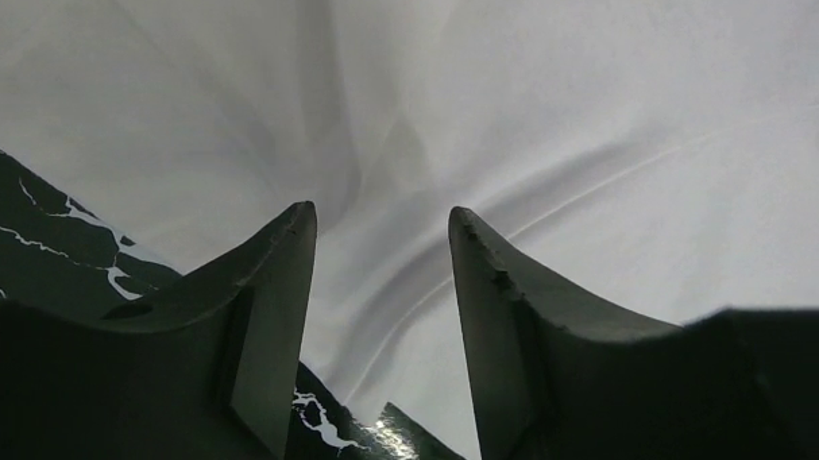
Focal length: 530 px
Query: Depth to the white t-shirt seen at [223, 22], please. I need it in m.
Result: ~0.15 metres
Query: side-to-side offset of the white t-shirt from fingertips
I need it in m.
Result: left by 0.04 metres
